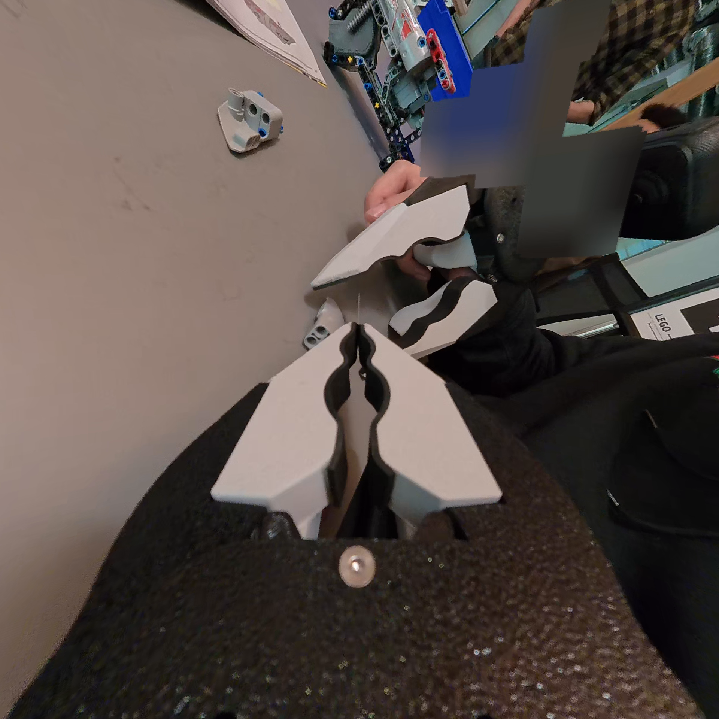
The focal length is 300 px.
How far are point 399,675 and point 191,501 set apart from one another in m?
0.049

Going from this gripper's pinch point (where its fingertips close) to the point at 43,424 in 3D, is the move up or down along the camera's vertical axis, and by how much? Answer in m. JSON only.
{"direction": "down", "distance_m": 0.031}

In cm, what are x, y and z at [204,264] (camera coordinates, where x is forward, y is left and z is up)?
(12.9, 6.6, 4.1)

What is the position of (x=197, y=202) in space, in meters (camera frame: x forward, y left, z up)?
(0.136, 0.073, 0.071)

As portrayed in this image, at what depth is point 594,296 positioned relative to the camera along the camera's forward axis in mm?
1145

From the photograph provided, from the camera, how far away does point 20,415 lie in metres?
0.076

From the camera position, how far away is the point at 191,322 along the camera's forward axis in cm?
11.7

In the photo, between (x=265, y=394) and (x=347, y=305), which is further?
(x=347, y=305)

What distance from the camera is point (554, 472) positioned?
0.205 m

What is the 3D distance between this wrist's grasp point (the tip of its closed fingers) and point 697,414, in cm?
23.5

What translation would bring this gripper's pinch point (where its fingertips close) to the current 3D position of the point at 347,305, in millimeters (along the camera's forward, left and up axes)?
(48, 8, 22)

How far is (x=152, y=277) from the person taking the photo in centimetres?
11.1

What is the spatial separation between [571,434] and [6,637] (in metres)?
0.279

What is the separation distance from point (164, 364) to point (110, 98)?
111mm

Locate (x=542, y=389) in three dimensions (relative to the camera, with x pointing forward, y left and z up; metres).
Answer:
(0.275, -0.167, -0.027)

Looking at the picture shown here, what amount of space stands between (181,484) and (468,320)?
176 millimetres

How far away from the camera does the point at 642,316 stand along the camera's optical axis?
0.621 m

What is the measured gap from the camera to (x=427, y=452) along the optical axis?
7.5cm

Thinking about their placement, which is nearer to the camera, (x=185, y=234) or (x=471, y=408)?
(x=471, y=408)

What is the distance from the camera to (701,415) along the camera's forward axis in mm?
199

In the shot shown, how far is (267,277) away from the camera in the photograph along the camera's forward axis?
154mm

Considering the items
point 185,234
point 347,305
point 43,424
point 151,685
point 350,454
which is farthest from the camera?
point 347,305

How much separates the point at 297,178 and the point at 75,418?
187 millimetres

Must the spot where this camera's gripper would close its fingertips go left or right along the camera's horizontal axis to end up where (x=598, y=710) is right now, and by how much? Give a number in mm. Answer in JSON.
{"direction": "right", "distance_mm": 29}

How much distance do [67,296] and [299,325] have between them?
0.089m

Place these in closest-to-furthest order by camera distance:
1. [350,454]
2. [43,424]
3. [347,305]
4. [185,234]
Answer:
1. [43,424]
2. [185,234]
3. [350,454]
4. [347,305]

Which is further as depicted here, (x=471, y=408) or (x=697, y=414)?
(x=697, y=414)
